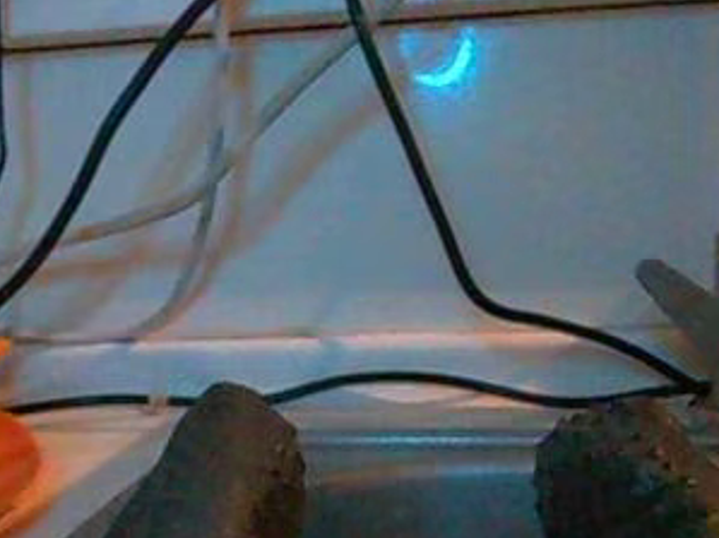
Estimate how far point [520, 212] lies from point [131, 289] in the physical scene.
216 millimeters
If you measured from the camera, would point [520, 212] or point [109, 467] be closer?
point [109, 467]
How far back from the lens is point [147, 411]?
502 millimeters
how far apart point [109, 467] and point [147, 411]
79 millimeters
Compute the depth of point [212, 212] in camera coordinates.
519 millimeters
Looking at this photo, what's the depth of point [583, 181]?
482 millimeters
